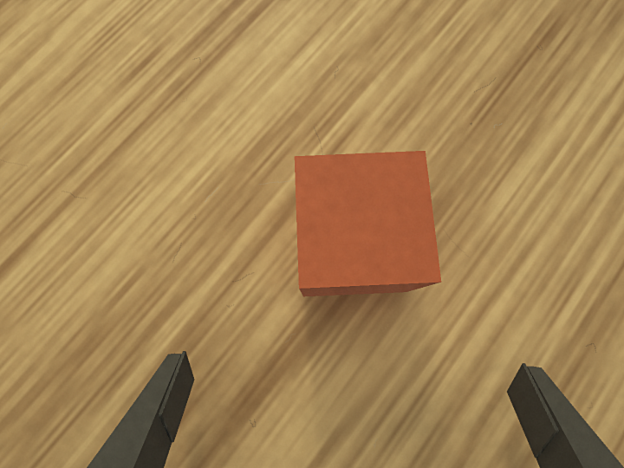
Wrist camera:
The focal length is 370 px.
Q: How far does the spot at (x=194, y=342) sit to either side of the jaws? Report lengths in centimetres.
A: My estimate is 5.7 centimetres to the left.
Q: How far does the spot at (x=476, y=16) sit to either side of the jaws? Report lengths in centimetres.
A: My estimate is 5.9 centimetres to the right.
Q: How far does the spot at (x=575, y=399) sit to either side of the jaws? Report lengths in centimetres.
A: My estimate is 8.2 centimetres to the right.
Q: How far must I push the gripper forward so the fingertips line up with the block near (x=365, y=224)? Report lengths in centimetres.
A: About 1.8 centimetres, forward only.
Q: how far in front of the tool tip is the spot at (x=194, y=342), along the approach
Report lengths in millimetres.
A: I'd say 16 millimetres.
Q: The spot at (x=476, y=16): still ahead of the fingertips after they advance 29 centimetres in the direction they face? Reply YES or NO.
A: NO
